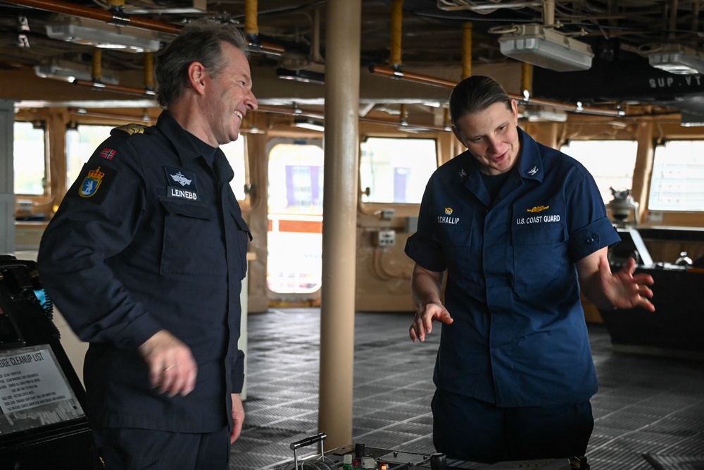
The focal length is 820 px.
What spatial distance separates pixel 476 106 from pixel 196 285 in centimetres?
87

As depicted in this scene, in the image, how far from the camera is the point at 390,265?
1064 cm

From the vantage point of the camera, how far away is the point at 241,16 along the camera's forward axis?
19.4ft

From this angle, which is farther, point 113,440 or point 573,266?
point 573,266

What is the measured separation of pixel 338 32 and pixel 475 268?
7.04 ft

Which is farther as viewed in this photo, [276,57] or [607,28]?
[276,57]

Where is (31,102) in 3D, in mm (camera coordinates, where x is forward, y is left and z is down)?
(7984, 3127, -1291)

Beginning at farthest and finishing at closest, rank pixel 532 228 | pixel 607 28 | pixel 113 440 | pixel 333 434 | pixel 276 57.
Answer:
pixel 276 57
pixel 607 28
pixel 333 434
pixel 532 228
pixel 113 440

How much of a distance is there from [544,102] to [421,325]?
5.11 metres

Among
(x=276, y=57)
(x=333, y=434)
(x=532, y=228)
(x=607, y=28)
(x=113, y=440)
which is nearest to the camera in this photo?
(x=113, y=440)

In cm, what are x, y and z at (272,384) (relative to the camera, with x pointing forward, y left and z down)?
(629, 61, 115)

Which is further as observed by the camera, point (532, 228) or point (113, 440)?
point (532, 228)

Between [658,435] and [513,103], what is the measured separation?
3.52 metres

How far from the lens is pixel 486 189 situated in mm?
2244

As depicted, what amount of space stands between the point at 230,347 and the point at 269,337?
6.81 metres

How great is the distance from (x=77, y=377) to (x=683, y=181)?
9.16m

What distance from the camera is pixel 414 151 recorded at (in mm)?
11039

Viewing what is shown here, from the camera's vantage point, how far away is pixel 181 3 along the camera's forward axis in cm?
475

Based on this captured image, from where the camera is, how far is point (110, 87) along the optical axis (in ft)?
21.2

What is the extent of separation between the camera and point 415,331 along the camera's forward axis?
2.12 m

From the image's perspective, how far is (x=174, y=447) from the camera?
5.69ft

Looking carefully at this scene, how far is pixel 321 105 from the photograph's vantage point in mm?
8922

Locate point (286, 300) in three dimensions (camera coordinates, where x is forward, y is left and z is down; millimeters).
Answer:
(11055, 879, 884)
